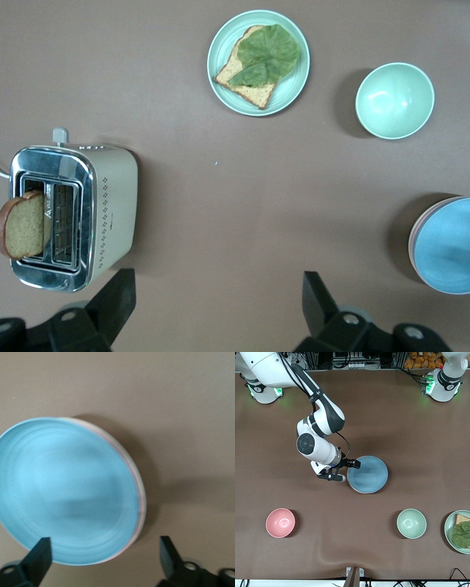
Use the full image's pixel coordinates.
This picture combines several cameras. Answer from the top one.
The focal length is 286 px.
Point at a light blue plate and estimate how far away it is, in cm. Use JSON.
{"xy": [450, 246], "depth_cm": 55.9}
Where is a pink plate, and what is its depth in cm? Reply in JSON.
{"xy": [412, 246], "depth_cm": 54.8}
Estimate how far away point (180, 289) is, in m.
0.657
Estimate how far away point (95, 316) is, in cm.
11.3
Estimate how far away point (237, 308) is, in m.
0.648
